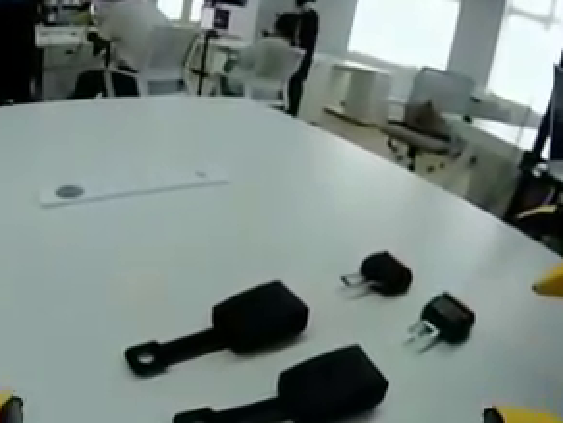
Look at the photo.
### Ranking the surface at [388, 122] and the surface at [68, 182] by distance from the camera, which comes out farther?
The surface at [388, 122].

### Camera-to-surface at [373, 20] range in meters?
About 5.38 meters.

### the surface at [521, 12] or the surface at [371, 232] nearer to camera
The surface at [371, 232].

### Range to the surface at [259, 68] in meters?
About 3.30 meters.

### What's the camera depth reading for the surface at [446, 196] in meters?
About 0.83 meters.

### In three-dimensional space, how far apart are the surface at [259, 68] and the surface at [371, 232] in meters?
About 2.99 meters.

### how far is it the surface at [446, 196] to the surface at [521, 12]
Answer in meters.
About 4.61 meters.

